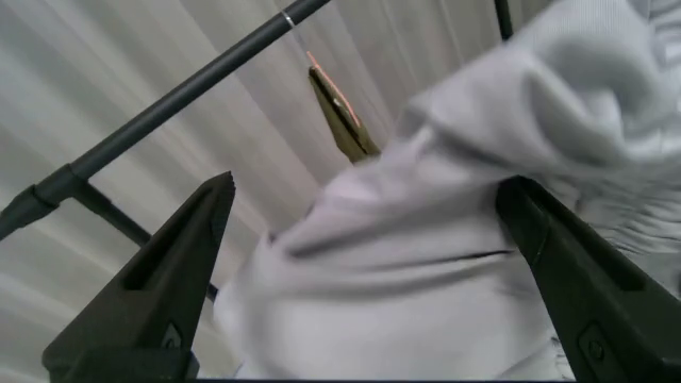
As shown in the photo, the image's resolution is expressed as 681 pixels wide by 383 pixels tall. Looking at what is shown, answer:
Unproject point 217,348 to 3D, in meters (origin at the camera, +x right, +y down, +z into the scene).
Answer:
(-0.477, 0.617, 1.365)

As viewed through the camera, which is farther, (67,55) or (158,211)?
(158,211)

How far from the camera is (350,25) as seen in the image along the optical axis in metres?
1.144

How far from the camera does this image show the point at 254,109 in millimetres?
1095

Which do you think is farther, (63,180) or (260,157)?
(260,157)

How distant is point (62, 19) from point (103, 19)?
0.266ft

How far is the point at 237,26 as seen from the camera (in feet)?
3.198

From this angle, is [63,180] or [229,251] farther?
[229,251]

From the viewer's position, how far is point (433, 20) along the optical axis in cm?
130.8

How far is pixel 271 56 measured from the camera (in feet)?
3.440

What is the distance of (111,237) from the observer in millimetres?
1033

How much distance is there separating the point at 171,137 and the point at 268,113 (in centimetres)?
30.1

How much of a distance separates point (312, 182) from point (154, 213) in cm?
53.9

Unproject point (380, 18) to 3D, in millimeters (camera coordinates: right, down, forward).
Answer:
(148, -606, 1194)

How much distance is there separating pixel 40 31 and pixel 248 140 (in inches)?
21.93

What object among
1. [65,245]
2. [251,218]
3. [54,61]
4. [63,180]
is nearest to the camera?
[63,180]

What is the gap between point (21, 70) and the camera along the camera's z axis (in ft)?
2.570

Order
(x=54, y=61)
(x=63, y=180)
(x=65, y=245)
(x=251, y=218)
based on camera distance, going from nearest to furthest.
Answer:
(x=63, y=180) < (x=54, y=61) < (x=65, y=245) < (x=251, y=218)

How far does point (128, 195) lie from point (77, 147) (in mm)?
189

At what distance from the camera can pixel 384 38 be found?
4.041 feet

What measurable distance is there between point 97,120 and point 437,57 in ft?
3.943

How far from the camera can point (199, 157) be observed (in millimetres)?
1069

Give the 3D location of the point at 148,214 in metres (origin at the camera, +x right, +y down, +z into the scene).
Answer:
(-0.589, 0.066, 1.070)
